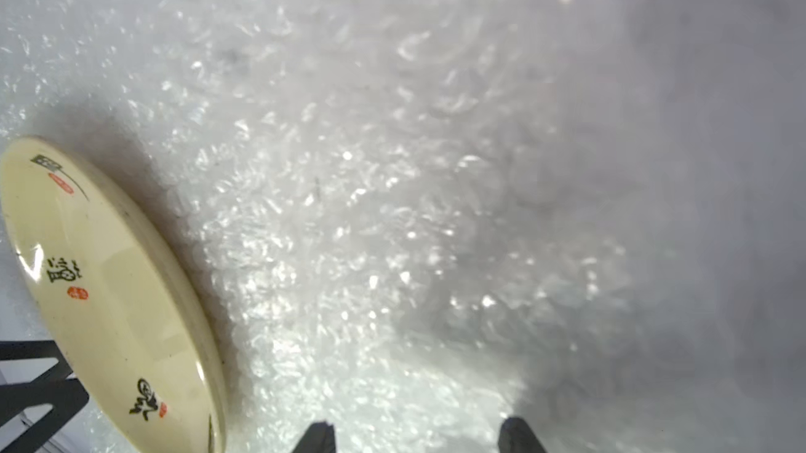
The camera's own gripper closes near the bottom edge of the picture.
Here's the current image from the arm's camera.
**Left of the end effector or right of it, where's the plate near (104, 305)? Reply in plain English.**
Pretty sure it's left.

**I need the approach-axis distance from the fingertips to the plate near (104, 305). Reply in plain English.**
3.7 inches more.

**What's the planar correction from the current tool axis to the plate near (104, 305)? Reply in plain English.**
It's 5.8 inches to the left and 1.5 inches down in the gripper's frame.

